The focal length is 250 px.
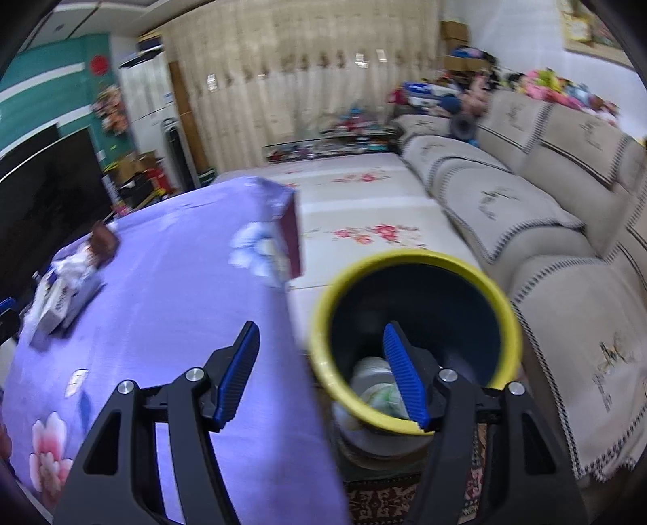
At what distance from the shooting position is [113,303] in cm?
24.9

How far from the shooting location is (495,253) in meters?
0.733

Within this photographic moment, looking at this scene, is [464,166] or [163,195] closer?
[464,166]

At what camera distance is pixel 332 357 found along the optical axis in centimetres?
23.1

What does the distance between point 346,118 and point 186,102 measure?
183.2 centimetres

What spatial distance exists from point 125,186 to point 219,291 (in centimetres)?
214.1

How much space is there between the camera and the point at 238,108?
2229 mm

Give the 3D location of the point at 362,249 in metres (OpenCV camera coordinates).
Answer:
(0.187, -0.067, 1.108)

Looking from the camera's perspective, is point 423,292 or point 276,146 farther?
point 276,146

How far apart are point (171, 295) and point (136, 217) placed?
11.56 inches

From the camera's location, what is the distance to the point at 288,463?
0.401 ft

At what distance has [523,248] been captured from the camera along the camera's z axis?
626 mm

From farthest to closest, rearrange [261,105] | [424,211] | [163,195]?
[261,105]
[163,195]
[424,211]

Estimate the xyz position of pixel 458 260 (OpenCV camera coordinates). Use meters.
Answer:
(0.184, -0.006, 0.296)

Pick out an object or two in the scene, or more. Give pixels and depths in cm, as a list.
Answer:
- yellow-rimmed wastebasket (501,307): 23.4 cm

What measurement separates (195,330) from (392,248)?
3.248 feet

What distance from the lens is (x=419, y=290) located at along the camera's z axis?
33.7 cm

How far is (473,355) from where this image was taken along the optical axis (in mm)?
283
